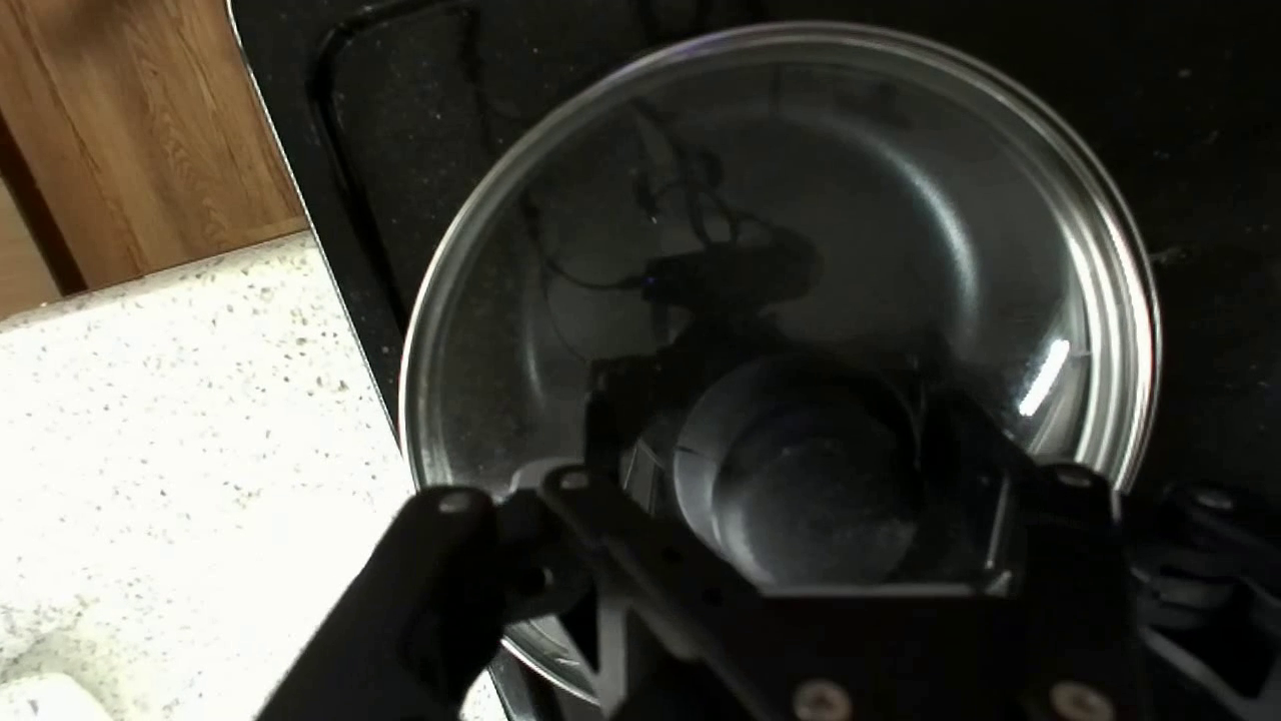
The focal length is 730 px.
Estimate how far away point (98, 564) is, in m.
0.384
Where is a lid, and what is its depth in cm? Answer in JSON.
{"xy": [803, 183], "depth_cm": 24.5}
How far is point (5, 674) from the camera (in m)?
0.406
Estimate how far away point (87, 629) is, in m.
0.396
